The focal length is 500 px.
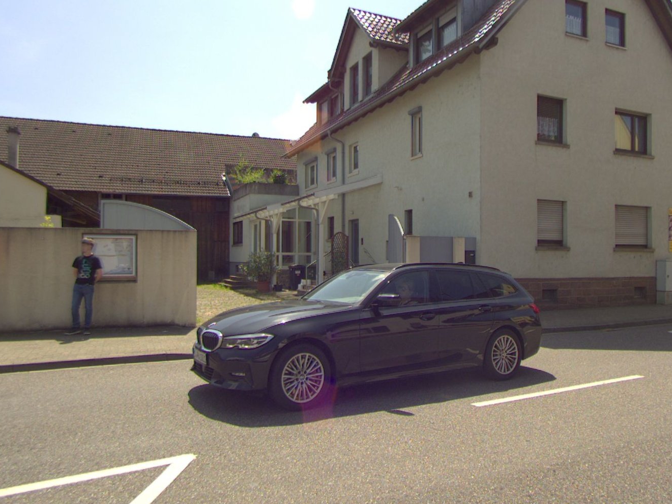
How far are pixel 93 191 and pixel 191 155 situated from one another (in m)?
7.10

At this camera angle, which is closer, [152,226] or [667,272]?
[152,226]

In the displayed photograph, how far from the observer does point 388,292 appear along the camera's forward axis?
24.3ft

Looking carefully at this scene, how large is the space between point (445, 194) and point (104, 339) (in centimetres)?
999

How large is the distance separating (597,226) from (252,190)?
1577 centimetres

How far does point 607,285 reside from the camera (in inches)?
619

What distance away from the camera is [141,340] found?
8733 mm

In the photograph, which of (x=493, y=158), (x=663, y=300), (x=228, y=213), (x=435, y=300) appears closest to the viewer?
(x=435, y=300)

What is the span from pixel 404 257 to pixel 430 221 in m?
3.15

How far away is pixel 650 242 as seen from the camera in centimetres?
1650

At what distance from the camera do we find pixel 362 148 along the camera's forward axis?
19.5m

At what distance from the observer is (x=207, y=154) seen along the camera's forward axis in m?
32.3

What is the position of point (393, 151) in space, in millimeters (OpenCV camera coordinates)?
(2001, -3367, 17431)

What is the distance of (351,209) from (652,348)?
519 inches

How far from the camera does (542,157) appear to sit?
14590 millimetres

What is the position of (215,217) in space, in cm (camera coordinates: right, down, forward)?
(-701, -193, 2906)

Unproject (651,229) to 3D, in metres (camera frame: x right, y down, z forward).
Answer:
(10.32, -0.70, 16.57)

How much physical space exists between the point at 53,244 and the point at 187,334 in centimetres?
311

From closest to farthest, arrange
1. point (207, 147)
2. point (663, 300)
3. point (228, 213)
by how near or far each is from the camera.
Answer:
point (663, 300) → point (228, 213) → point (207, 147)

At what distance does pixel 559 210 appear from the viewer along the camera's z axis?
49.3 feet

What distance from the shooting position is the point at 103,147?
3033 cm

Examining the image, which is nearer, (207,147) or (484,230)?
(484,230)

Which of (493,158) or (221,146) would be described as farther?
(221,146)
